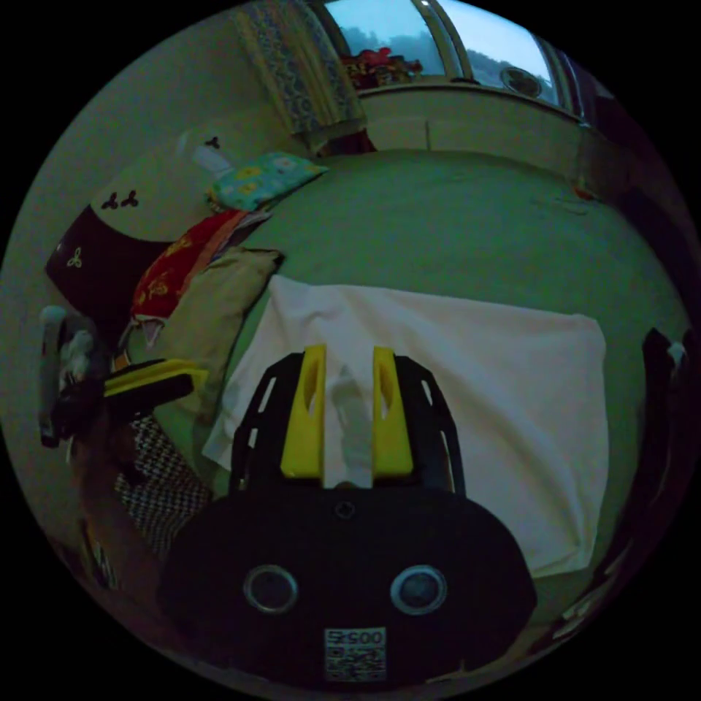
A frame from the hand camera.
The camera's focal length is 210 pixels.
The camera sees point x=195, y=258 at a depth of 742 mm.
Between point x=514, y=350 and point x=253, y=194, the one more in the foreground is point x=514, y=350.
The camera is separated from point x=320, y=232 by 620 mm.
In camera coordinates, point x=521, y=297 has a depth of 312 mm.
Of point x=256, y=331 and point x=521, y=315, the lower depth value goes to point x=521, y=315.
Point x=256, y=331 and point x=514, y=350 sit about 512 mm from each other.
Point x=521, y=297 and point x=521, y=315 are 61 mm apart.
